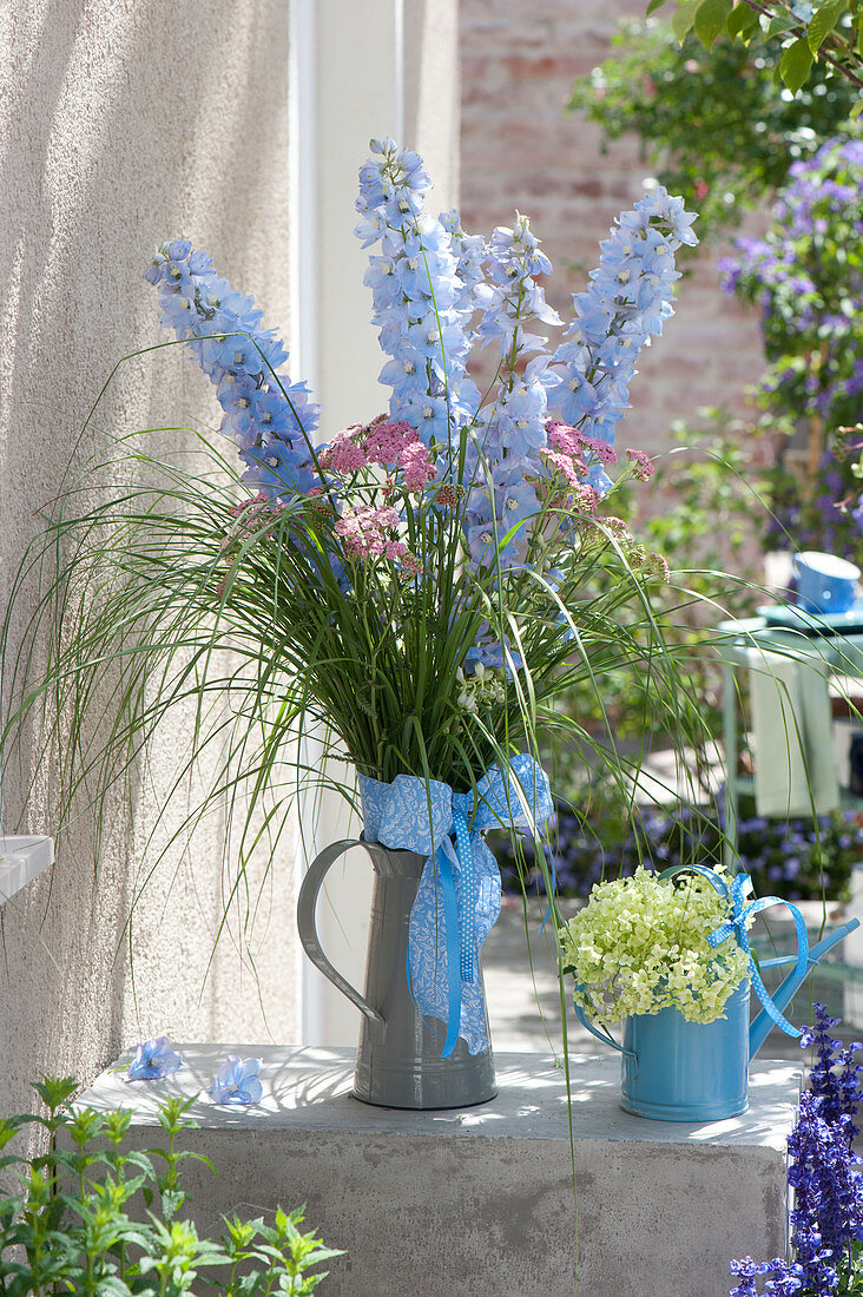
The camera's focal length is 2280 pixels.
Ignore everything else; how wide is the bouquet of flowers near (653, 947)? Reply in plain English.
My estimate is 0.18 m.

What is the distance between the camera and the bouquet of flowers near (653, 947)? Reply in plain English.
Approximately 2.35 m.

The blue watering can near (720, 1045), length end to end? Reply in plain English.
Looks like 0.27 m.

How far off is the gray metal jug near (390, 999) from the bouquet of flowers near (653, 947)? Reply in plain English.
I'd say 0.29 m.

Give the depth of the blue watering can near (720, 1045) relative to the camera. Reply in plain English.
Close to 2.40 m.

